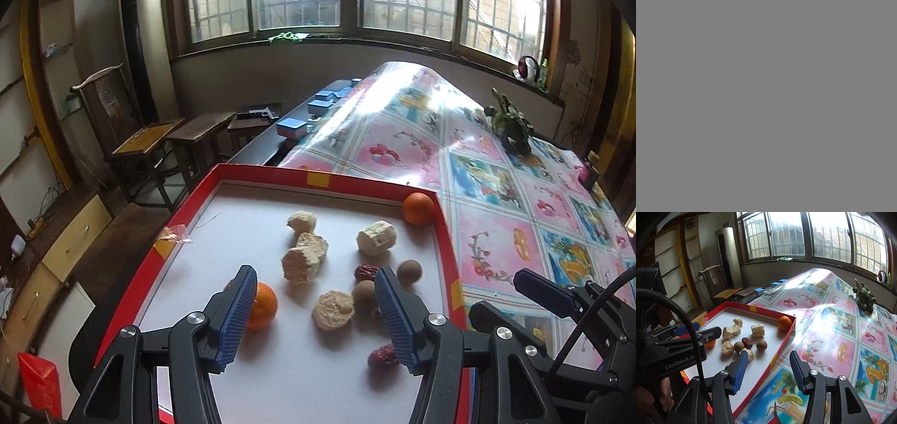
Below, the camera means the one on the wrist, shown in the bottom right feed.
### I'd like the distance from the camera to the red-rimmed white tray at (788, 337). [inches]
approx. 8.3 in

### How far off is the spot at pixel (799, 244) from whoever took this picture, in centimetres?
approx. 108.6 cm

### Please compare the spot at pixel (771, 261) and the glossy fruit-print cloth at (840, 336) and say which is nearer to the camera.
the glossy fruit-print cloth at (840, 336)

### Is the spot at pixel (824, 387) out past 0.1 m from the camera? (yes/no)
no

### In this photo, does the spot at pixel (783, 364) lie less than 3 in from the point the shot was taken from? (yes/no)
no

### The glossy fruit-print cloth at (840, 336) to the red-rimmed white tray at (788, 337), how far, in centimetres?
approx. 14.2 cm

